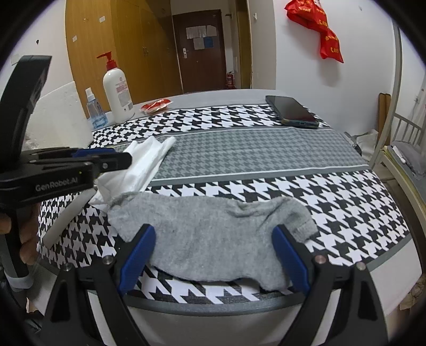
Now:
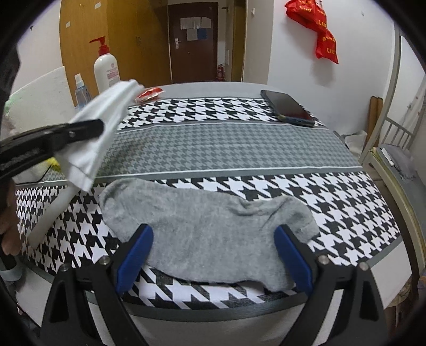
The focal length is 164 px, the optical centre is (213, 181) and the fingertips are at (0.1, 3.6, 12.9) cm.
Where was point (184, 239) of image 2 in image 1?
[185, 240]
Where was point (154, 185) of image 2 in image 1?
[158, 196]
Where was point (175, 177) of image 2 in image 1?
[180, 182]
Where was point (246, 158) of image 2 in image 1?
[248, 162]
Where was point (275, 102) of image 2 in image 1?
[279, 107]
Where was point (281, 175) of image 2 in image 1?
[281, 177]
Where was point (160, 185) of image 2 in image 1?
[164, 194]
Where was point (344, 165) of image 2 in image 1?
[349, 165]
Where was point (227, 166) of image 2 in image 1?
[229, 171]
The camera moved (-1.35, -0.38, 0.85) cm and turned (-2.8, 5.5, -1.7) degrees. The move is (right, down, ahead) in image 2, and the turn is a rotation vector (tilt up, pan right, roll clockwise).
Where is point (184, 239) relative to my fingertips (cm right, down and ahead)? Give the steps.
In image 1: (185, 240)
Lens distortion: small
Corrected for the turn = (185, 240) rotated by (2.8, -5.5, 1.7) degrees = (167, 231)
Disparity in x = 167 - 184 = -17 px
Pixels from centre = 167 - 213 = -46 px
Depth = (focal length * move right - pixels from centre * move ahead) / disparity = (164 * (-1.35) - (-46) * 0.85) / (-17) = (-221.4 - (-39.1)) / (-17) = -182.3 / (-17) = 10.7 cm
Right of the camera: about -2.0 cm
Down from the camera: about 4.1 cm
From the fingertips = (right, down, depth) - fingertips = (-2.0, 4.1, 10.7) - (0.1, 3.6, 12.9) = (-2.1, 0.5, -2.2) cm
Is that point where the fingertips would close? maybe
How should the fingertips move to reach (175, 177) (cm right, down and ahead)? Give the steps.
In image 1: (180, 182)
Lens distortion: small
Corrected for the turn = (180, 182) rotated by (2.8, -5.5, 1.7) degrees = (163, 173)
Disparity in x = 163 - 175 = -12 px
Pixels from centre = 163 - 213 = -50 px
Depth = (focal length * move right - pixels from centre * move ahead) / disparity = (164 * (-1.35) - (-50) * 0.85) / (-12) = (-221.4 - (-42.5)) / (-12) = -178.9 / (-12) = 14.9 cm
Right of the camera = (x - centre x) * depth / focal length = (175 - 213) * 14.9 / 164 = -3.5 cm
Down from the camera = (y - centre y) * depth / focal length = (177 - 181) * 14.9 / 164 = -0.4 cm
From the fingertips = (right, down, depth) - fingertips = (-3.5, -0.4, 14.9) - (0.1, 3.6, 12.9) = (-3.6, -4.0, 2.0) cm
Is that point where the fingertips would close? no
